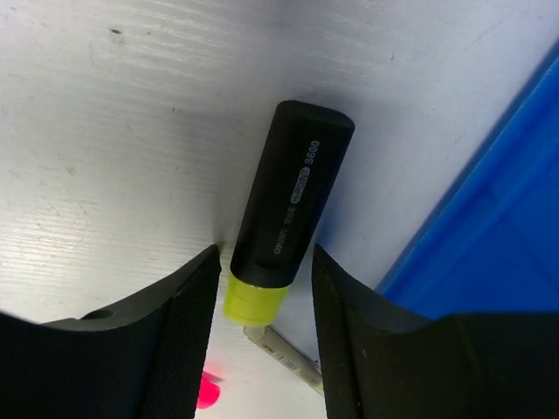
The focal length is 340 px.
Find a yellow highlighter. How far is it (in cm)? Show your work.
Pixel: (284, 201)
Edges: (247, 204), (315, 226)
Size in pixels = sqrt((315 - 247)^2 + (226 - 204)^2) = 71 px
Real size: about 2.5 cm
Depth = focal length * real size / size in pixels = 340 * 2.5 / 71 = 12.0 cm
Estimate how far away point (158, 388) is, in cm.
7.5
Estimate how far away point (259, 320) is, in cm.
15.6
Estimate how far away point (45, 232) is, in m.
0.140
